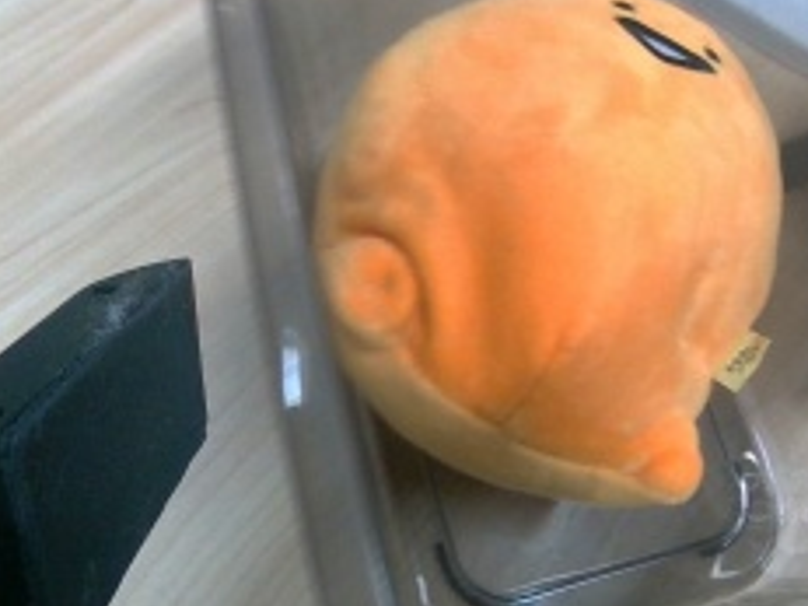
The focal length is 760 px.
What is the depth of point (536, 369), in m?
0.166
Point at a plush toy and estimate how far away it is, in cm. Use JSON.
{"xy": [554, 225], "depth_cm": 16.4}
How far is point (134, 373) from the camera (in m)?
0.083
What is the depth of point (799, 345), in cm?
27.7
